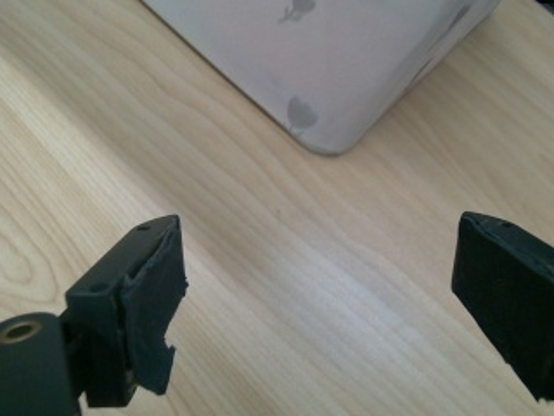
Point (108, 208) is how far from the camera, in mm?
Roughly 182 millimetres from the viewpoint.
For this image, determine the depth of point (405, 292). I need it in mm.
I'd say 200 millimetres.
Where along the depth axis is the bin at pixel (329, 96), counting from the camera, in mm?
Looks like 189 millimetres.
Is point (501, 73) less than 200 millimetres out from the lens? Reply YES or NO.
NO
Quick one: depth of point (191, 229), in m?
0.188 metres.
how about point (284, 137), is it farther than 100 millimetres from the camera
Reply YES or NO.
YES
